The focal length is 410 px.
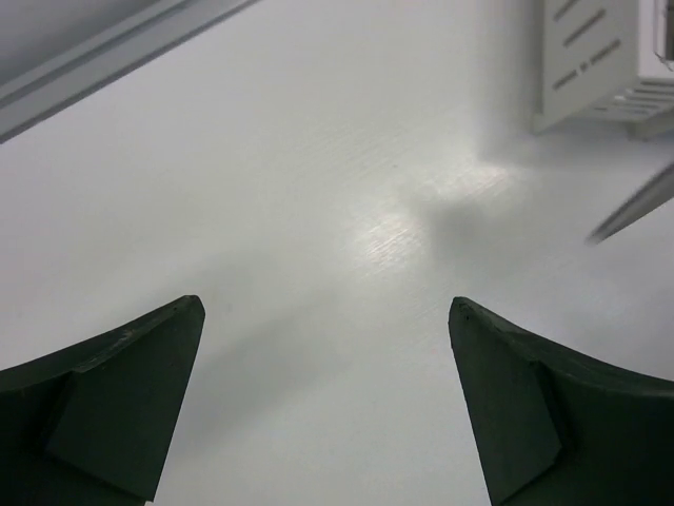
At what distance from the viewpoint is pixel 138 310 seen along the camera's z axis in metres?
0.371

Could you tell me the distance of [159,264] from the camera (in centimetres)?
37.2

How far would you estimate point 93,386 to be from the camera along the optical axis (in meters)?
0.085

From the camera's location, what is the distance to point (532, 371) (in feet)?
0.279

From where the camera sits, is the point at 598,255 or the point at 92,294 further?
the point at 598,255

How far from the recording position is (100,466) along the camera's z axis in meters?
0.087

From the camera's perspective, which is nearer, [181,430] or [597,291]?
[181,430]

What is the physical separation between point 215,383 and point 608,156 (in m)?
0.435

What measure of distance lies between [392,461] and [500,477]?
0.314m

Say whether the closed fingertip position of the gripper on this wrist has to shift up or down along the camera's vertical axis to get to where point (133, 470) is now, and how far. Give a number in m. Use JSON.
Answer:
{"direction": "down", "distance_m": 0.036}

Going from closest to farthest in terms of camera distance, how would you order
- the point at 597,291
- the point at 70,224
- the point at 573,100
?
the point at 573,100 < the point at 70,224 < the point at 597,291

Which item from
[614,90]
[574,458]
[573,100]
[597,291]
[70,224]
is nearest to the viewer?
[574,458]

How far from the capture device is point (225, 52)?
37.7 cm

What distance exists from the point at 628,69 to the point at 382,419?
33.8cm

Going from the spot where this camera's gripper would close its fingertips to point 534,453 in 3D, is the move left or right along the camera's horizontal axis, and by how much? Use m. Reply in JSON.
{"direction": "right", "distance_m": 0.046}

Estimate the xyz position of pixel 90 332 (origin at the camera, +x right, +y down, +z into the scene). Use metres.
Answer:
(-0.225, 0.067, 0.368)

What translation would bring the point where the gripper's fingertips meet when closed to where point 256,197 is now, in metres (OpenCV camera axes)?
(-0.071, -0.072, 0.229)

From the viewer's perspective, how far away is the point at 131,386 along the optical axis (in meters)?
0.100

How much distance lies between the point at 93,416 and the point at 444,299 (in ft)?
1.116

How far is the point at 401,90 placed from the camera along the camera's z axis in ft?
1.273

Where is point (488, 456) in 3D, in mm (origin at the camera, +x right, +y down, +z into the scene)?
(41, 54, 112)

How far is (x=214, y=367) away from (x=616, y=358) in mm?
388

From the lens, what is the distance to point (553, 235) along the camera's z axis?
1.301ft

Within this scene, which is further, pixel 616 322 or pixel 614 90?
pixel 616 322

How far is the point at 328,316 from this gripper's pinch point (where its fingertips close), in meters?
0.236

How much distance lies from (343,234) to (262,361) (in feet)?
0.454

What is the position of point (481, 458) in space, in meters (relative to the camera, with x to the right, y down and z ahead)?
(0.041, 0.057, 0.117)
